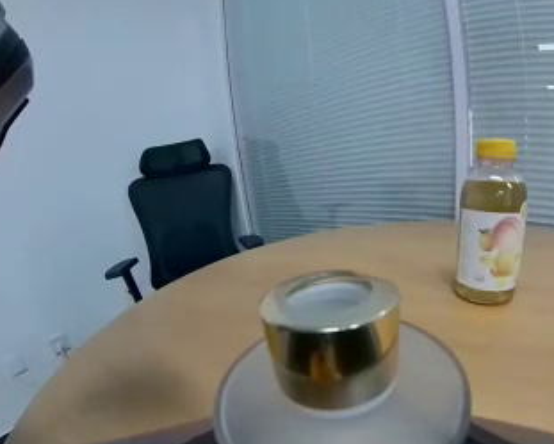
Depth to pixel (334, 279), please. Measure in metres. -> Estimated at 0.063 m.
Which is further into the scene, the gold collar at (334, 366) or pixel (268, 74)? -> That's pixel (268, 74).
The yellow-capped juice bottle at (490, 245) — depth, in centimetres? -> Roughly 20.3 cm from the viewpoint.
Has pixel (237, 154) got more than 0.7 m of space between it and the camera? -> yes
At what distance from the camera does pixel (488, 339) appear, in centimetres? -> Around 16.5 cm.
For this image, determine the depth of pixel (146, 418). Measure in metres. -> I'd estimate 0.165 m.
